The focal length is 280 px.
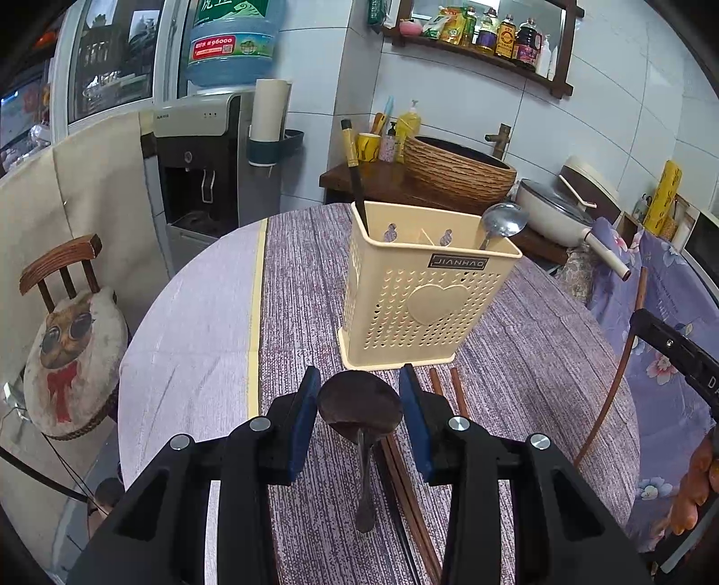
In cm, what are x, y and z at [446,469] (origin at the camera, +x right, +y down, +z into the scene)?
(2.3, 4.4, 6.1)

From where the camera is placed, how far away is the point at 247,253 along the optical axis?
39.5 cm

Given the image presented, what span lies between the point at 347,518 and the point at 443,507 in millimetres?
83

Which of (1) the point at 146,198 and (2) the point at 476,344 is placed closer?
(2) the point at 476,344

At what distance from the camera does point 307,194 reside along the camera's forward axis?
0.862 m

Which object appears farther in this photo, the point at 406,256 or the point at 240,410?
the point at 240,410

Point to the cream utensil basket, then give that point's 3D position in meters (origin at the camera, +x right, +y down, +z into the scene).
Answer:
(418, 306), at (0.048, 0.004, 0.224)

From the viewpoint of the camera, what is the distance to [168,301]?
0.297 meters

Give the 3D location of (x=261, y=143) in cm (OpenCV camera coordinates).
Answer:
(-24.2, -38.6, 56.3)

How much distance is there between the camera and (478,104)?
2.638ft

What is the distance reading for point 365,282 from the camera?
0.200m

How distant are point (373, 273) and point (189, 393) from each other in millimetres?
208

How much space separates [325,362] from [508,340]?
25.1 cm

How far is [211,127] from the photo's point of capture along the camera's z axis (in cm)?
48.8

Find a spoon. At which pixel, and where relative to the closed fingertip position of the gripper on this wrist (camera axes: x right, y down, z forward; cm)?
[360,405], offset (0.0, 0.7, -2.5)

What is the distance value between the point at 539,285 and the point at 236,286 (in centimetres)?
55.1

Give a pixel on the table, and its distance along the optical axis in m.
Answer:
(315,288), 0.360 m

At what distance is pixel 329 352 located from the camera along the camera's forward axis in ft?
0.951

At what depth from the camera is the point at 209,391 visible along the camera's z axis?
0.227 m

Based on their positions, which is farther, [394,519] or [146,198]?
[146,198]
